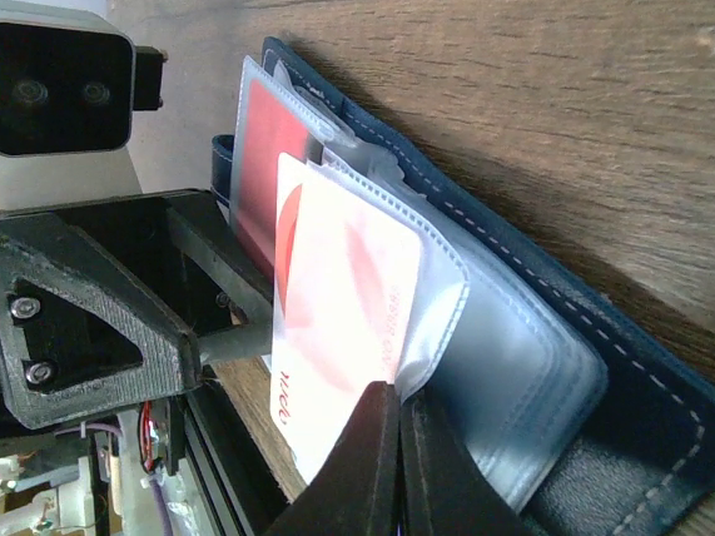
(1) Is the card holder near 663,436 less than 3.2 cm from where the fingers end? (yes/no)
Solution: No
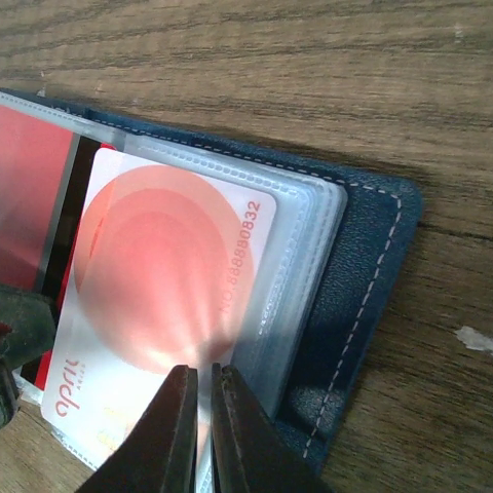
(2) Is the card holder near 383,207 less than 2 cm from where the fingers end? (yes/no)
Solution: No
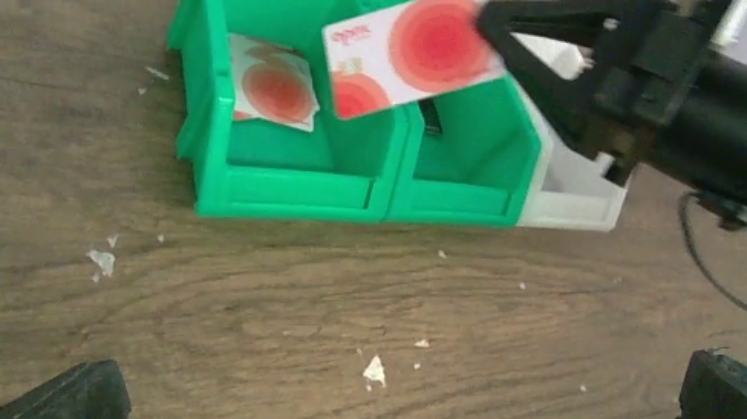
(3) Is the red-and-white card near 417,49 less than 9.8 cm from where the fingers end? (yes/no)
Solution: No
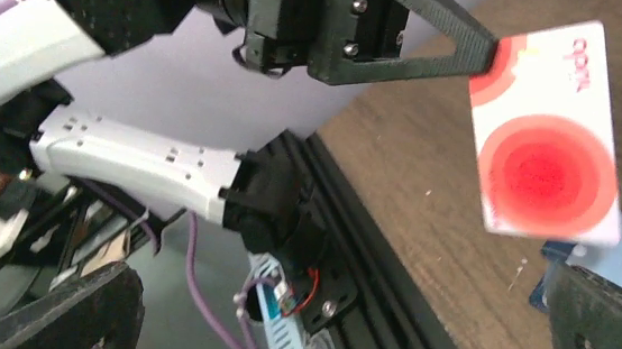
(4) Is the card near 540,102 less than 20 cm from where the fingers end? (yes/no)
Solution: Yes
